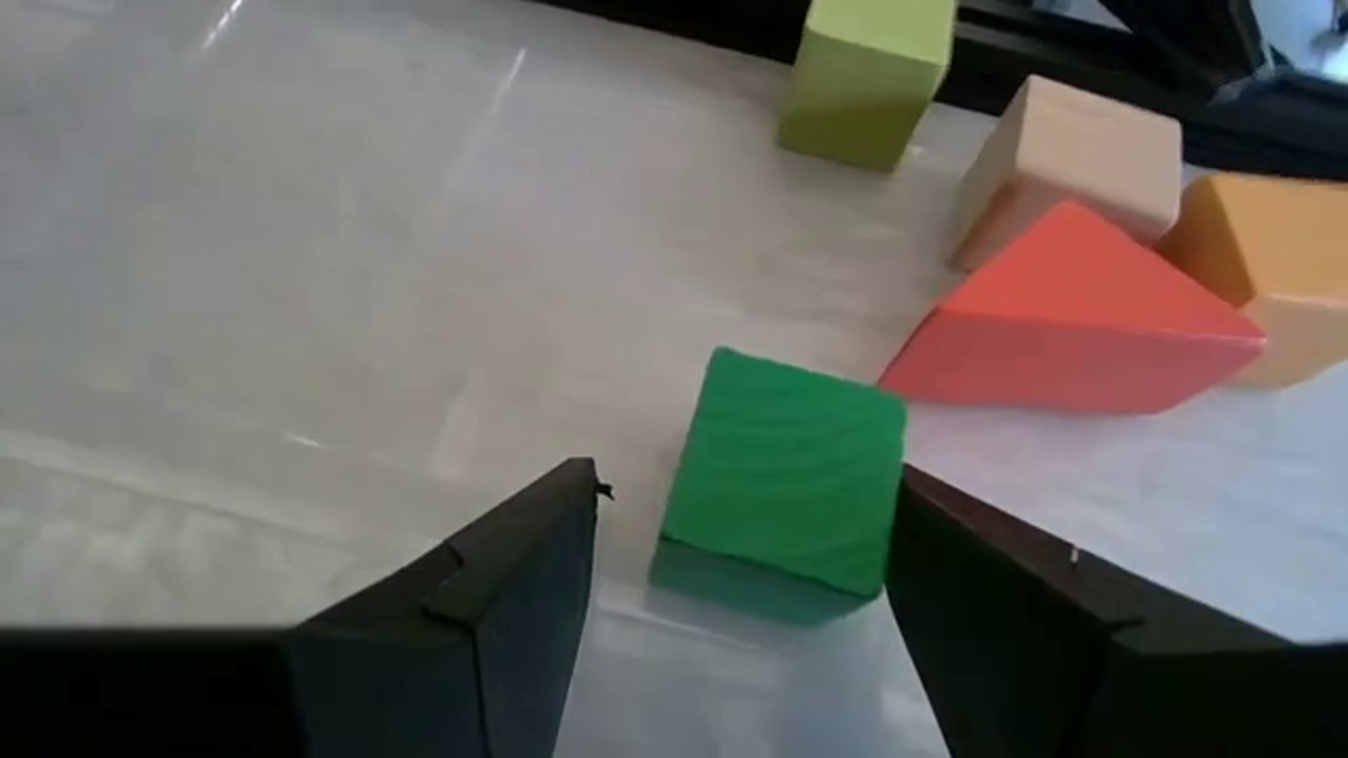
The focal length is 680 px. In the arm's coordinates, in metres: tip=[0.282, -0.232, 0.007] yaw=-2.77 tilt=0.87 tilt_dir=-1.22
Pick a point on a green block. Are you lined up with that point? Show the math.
Green block: pixel (784, 483)
Where the gripper would land if lowered vertically: (737, 491)
Error right in the picture ≈ 0.004 m
Error up in the picture ≈ -0.004 m
Picture right, in the arm's axes = (cos(yaw), sin(yaw)) = (cos(-2.77), sin(-2.77)) = (-0.932, -0.363)
Picture up, in the arm's axes = (-sin(yaw), cos(yaw)) = (0.363, -0.932)
Move = error right · picture right + error up · picture up = 0.004 · (-0.932, -0.363) + (-0.004) · (0.363, -0.932) = (-0.005, 0.002) m
Goal = tip + move = (0.282, -0.232) + (-0.005, 0.002) = (0.277, -0.230) m
Length of the move = √((-0.005)² + 0.002²) = 0.005 m
Lined up (within 0.02 m)? 0.005 < 0.02, so yes
